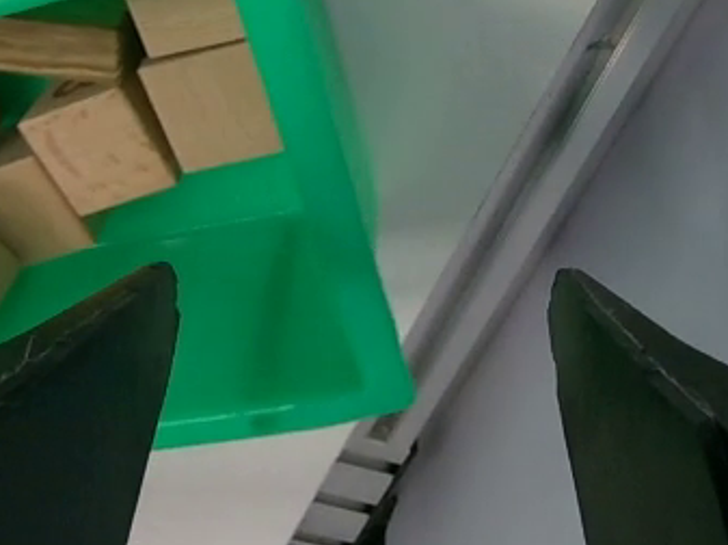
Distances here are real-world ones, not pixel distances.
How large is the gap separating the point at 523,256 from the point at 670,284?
2.60 inches

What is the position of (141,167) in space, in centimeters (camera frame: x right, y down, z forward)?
(-5.6, -2.7, 21.4)

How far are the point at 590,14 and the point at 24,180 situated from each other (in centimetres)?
15.3

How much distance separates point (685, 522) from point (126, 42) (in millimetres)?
165

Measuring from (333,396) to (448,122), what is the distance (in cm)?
8.7

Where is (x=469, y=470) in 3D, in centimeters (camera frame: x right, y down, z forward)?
(4.1, 7.5, 33.6)

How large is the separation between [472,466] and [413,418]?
0.097 ft

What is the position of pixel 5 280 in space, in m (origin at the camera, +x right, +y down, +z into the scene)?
(-0.095, 0.002, 0.229)

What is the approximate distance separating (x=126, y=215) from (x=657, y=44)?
0.17m

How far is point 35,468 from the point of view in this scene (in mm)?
96

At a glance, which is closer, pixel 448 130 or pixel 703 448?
pixel 703 448

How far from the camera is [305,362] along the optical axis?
20.8 cm

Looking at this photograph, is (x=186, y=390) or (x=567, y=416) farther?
(x=186, y=390)

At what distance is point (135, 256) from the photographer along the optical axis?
26.3 centimetres

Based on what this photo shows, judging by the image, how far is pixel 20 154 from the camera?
217mm

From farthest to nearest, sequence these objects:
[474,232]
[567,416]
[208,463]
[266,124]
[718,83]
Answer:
[208,463] > [474,232] > [718,83] > [266,124] > [567,416]

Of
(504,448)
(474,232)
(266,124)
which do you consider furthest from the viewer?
(504,448)

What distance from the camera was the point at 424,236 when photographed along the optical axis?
0.26 m

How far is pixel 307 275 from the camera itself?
233mm

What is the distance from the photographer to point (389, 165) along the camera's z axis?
24.9cm

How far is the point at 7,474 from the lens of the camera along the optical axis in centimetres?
8.9

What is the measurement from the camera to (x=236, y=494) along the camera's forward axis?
1.163ft

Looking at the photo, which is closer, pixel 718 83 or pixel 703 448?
pixel 703 448
